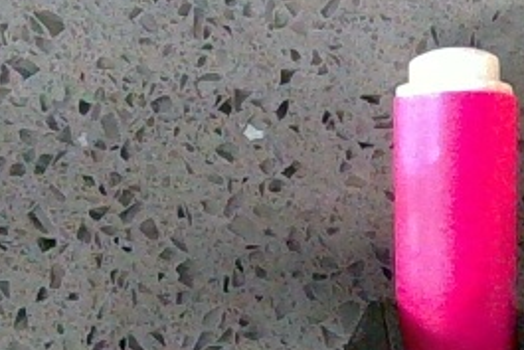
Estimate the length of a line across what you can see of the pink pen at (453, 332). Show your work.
Physical size ≈ 1.3 cm
Endpoints: (402, 331), (512, 334)
Apparent size = √((512 - 402)² + (334 - 331)²) = 110 px
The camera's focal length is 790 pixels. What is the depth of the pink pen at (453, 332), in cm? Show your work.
Depth = focal length × physical size / apparent size = 790 × 1.3 / 110 = 9.3 cm
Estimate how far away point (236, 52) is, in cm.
10.4
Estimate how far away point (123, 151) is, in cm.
10.3
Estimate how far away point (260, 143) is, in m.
0.10
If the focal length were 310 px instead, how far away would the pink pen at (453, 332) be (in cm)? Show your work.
Depth = focal length × physical size / apparent size = 310 × 1.3 / 110 = 3.7 cm
